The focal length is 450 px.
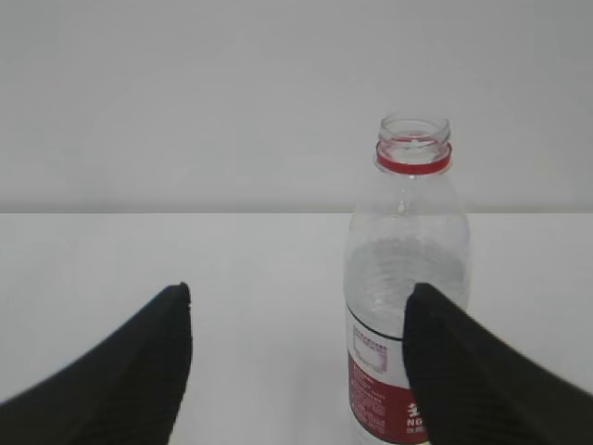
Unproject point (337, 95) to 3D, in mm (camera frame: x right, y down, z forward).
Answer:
(41, -114, 472)

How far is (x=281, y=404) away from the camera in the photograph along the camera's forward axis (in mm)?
330

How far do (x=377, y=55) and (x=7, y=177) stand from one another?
0.49 metres

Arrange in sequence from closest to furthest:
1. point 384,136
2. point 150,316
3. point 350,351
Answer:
point 150,316, point 384,136, point 350,351

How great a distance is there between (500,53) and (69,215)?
528 mm

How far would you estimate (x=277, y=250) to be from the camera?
484mm

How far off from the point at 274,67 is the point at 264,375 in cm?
29.5

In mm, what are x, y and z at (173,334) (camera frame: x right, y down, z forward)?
(-28, 29, 102)

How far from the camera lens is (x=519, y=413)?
6.8 cm

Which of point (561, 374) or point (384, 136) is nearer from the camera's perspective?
point (384, 136)

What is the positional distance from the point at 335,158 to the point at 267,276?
6.14 inches

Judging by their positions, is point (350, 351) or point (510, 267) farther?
point (510, 267)

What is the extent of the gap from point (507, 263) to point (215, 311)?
27.9 centimetres

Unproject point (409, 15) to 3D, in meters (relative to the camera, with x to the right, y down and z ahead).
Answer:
(0.102, -0.175, 0.422)

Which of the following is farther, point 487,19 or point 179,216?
point 179,216

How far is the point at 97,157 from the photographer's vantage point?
1.822ft

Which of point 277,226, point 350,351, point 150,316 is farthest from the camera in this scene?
point 277,226

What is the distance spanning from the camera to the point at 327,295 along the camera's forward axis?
1.383 feet

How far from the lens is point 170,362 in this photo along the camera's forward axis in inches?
3.88

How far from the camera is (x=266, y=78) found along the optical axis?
472 millimetres

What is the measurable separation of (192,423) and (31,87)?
16.21 inches

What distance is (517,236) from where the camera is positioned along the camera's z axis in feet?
1.54

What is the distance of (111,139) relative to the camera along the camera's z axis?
0.54 metres
